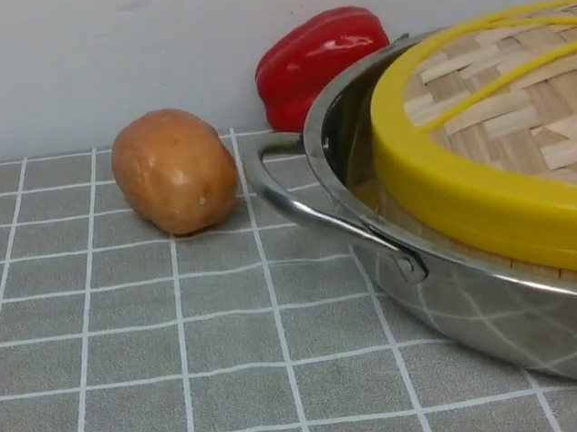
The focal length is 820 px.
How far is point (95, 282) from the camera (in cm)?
42.7
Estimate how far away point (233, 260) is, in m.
0.425
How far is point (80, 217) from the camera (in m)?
0.484
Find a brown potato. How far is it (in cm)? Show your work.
Position in the image: (176, 174)
Endpoints: (142, 116), (208, 226)
Apparent size = sqrt((208 - 142)^2 + (226 - 116)^2) = 128 px
Real size ≈ 7.0 cm
Depth = focal length * real size / apparent size = 820 * 7.0 / 128 = 44.8 cm
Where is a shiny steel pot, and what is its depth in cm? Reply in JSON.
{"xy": [572, 331], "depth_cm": 28.1}
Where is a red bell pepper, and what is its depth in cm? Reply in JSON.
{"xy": [338, 37], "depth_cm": 47.5}
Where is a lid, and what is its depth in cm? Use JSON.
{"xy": [564, 112], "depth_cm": 29.9}
